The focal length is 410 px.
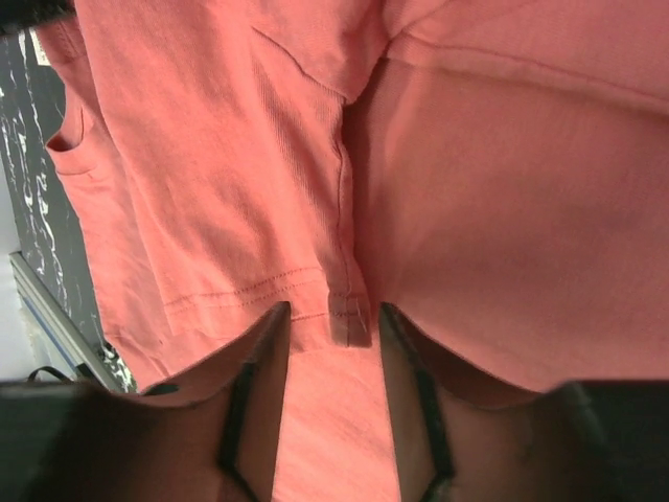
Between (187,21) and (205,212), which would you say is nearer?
(187,21)

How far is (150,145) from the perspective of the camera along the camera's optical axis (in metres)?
0.183

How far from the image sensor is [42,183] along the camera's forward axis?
0.386 meters

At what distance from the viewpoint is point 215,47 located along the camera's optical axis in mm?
154

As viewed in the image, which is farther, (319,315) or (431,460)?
(319,315)

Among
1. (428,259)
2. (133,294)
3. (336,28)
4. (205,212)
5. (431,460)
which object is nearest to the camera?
(431,460)

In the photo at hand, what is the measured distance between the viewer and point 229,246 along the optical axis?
0.623ft

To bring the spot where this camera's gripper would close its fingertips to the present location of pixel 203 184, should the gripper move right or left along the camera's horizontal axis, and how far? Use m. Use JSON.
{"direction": "left", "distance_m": 0.059}

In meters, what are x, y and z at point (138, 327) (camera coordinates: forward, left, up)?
(0.330, 0.162, -0.059)

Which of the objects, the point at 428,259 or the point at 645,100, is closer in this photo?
the point at 645,100

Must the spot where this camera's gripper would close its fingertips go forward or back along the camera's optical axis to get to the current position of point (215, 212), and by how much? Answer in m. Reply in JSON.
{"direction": "forward", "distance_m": 0.038}

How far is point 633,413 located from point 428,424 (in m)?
0.039

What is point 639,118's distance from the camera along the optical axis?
9.6cm

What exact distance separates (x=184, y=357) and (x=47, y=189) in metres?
0.228

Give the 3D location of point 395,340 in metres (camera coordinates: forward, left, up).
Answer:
(0.105, -0.015, -0.022)

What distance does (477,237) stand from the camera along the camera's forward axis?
13.0cm

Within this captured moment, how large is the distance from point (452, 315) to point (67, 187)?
0.320 metres

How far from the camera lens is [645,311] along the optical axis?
4.23 inches

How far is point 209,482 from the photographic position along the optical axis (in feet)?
0.203

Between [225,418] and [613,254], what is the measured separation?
0.105 meters

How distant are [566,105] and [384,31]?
0.058 meters

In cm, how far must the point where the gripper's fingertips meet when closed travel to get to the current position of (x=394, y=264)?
2.8

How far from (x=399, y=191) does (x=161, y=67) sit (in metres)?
0.110

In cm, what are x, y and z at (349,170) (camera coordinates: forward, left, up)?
(14.1, -0.4, 2.9)

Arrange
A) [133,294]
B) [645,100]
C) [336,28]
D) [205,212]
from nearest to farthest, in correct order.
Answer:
[645,100] < [336,28] < [205,212] < [133,294]

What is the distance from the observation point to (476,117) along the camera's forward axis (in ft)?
0.390

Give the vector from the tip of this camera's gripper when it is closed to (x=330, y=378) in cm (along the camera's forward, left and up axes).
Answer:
(4.9, 0.2, -4.0)
